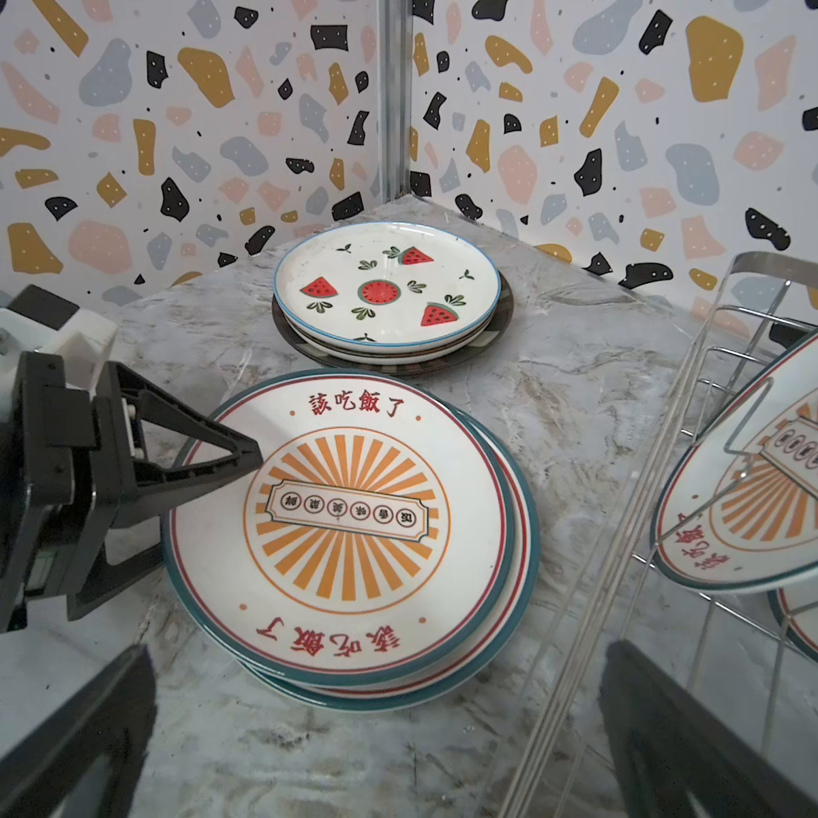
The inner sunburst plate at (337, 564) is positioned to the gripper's left.
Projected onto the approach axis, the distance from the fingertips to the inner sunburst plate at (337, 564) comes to 130 millimetres.
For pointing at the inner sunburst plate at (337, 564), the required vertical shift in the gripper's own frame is down.
